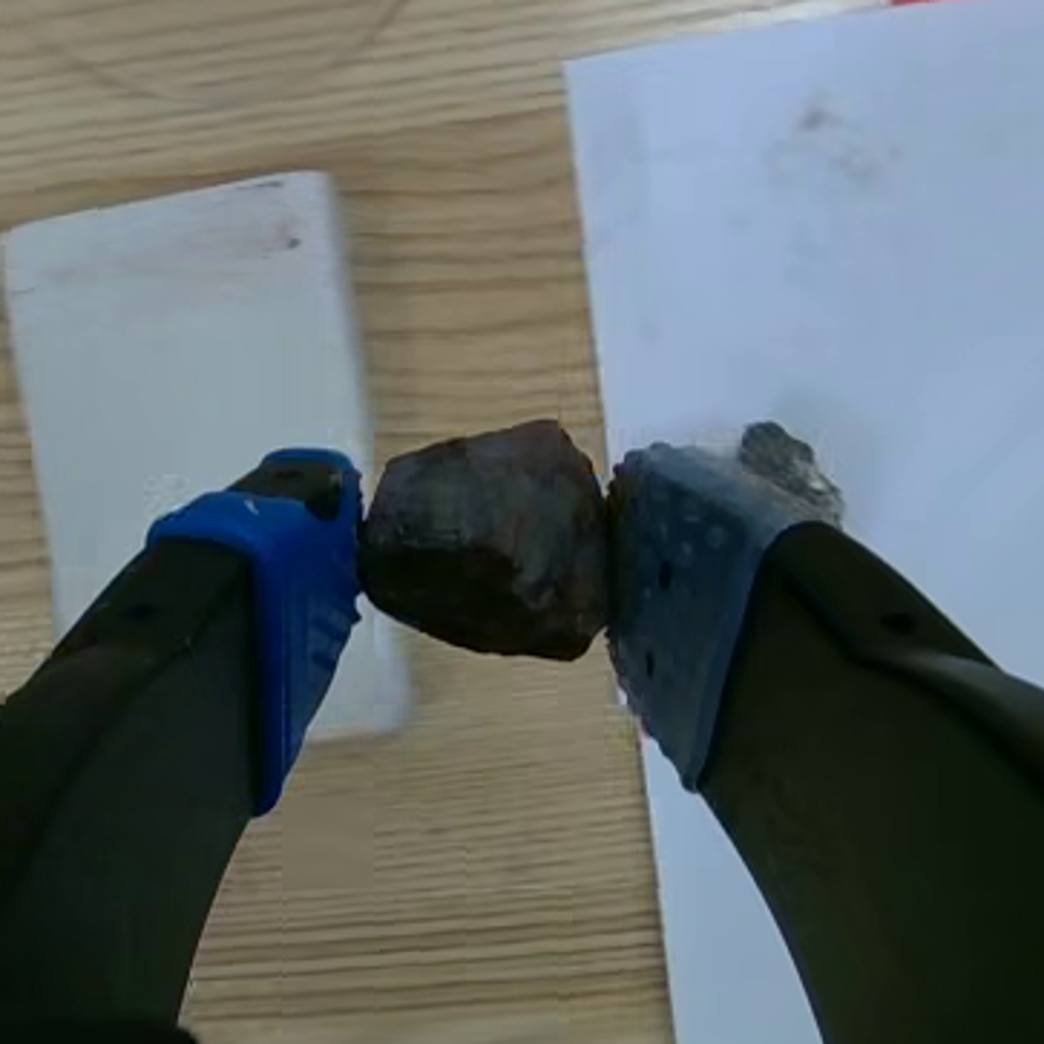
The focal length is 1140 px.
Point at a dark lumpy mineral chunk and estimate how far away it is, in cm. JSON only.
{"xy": [484, 547], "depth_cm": 11.9}
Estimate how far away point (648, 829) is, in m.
0.203
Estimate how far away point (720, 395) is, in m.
0.196
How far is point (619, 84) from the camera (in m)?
0.196
